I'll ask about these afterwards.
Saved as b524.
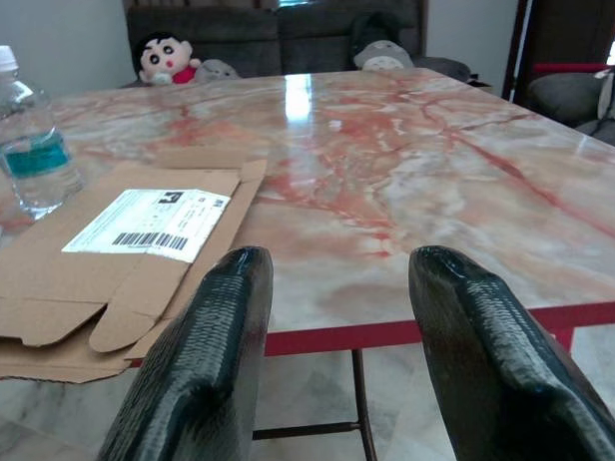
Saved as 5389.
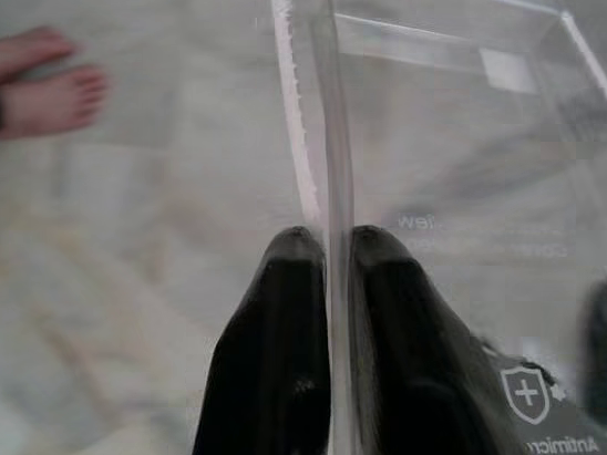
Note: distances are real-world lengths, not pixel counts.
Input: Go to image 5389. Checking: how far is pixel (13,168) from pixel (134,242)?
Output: Measured in 3D, the distance from pixel (13,168) to pixel (134,242) is 29.4 cm.
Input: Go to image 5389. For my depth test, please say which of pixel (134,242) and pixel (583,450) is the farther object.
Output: Depth comparison of pixel (134,242) and pixel (583,450): the farther is pixel (134,242).
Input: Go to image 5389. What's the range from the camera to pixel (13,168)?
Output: In camera coordinates, pixel (13,168) has a depth of 87.4 cm.
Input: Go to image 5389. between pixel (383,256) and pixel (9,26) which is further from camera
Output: Of pixel (383,256) and pixel (9,26), the one with the larger depth is pixel (9,26).
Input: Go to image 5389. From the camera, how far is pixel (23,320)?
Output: Looking through the camera, pixel (23,320) is about 87.0 cm away.
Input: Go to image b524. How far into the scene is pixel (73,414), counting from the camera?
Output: Pixel (73,414) sits 100.7 cm from the camera.
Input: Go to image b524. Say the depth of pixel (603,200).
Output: Measured from the camera, pixel (603,200) is 33.5 cm away.
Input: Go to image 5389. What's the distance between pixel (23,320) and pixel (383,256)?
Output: distance from pixel (23,320) to pixel (383,256) is roughly 98.7 cm
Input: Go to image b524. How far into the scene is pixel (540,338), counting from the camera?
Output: The photo places pixel (540,338) at a depth of 6.0 cm.
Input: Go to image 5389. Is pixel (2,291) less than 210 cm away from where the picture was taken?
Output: Yes
